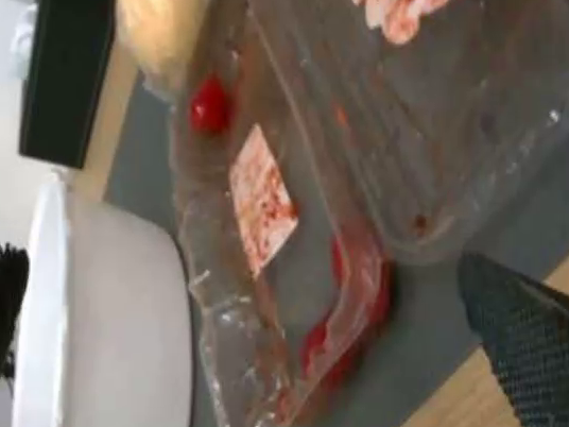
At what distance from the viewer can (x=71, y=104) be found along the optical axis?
2.247 feet

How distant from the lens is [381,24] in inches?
7.88

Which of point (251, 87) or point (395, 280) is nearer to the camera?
point (395, 280)

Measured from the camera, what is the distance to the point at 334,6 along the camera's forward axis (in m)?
0.23

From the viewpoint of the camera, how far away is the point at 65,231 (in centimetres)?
28.6

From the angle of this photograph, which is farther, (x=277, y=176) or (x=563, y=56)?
(x=277, y=176)

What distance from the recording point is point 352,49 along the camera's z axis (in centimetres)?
21.3

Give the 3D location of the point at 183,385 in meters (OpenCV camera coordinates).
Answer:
(-0.063, 0.080, 0.313)

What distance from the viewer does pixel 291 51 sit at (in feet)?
0.76

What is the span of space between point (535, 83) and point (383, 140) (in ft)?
0.16

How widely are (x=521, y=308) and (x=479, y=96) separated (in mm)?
84

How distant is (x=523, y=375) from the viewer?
0.340ft

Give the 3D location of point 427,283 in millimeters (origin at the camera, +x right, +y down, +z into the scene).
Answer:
(49, 19, 191)

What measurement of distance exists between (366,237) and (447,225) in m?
0.03

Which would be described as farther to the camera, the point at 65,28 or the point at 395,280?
the point at 65,28

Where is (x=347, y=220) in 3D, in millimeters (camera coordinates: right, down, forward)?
(21, 2, 190)

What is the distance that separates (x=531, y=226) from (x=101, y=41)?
0.60 meters

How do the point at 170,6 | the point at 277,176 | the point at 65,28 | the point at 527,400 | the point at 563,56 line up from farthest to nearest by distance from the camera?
the point at 65,28, the point at 170,6, the point at 277,176, the point at 563,56, the point at 527,400

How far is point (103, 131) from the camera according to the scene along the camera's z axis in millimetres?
649

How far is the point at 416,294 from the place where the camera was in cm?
19.5

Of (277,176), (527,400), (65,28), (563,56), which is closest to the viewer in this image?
(527,400)

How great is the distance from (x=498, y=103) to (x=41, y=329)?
409 millimetres

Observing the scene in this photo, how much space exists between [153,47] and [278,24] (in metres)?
0.14
